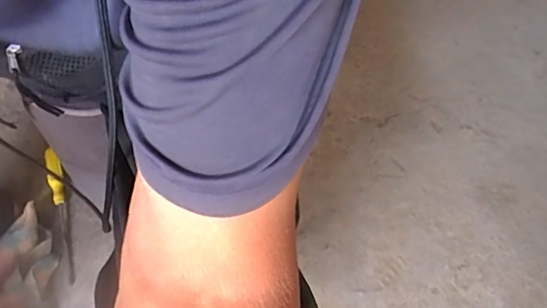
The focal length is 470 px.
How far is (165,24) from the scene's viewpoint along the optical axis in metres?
0.146

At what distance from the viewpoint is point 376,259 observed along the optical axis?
76.4 centimetres

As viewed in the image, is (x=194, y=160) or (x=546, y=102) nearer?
(x=194, y=160)

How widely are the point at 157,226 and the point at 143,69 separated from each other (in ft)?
0.221

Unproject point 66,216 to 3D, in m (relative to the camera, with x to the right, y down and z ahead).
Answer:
(-0.349, 0.105, 0.783)

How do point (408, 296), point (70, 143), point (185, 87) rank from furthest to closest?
point (408, 296) → point (70, 143) → point (185, 87)

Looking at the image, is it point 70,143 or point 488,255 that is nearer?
point 70,143

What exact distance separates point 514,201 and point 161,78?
790 millimetres

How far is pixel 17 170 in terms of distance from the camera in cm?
80.9

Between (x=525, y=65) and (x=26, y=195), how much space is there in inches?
37.49

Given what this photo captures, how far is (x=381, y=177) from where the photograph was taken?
819mm

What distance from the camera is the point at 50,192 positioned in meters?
0.797

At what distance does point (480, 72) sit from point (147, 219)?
885 mm

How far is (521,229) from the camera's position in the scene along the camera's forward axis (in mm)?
771

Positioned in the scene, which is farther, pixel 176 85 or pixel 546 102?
pixel 546 102

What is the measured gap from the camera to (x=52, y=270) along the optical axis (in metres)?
0.726

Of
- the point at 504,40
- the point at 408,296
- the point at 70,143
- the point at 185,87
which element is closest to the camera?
the point at 185,87

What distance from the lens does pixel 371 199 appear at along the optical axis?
81.4 centimetres

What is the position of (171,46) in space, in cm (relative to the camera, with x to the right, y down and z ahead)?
(-3.3, -3.4, 14.8)

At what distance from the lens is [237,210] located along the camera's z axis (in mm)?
177

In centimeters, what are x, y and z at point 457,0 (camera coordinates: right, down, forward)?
(40.8, -34.1, 103.0)

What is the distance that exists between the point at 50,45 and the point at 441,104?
76.1 cm

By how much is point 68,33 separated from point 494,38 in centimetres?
87.5
